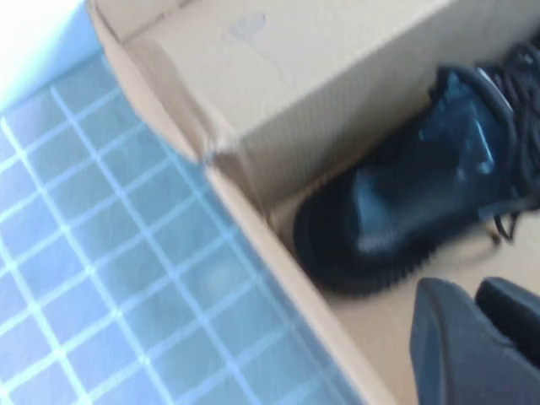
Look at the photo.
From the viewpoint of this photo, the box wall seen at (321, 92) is 26.8 centimetres away.
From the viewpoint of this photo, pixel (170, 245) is 38.1 centimetres away.
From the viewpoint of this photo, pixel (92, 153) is 41.3 centimetres away.
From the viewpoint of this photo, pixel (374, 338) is 32.4 centimetres away.
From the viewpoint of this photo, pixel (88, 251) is 39.0 centimetres away.
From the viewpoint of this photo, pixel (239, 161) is 27.3 centimetres away.
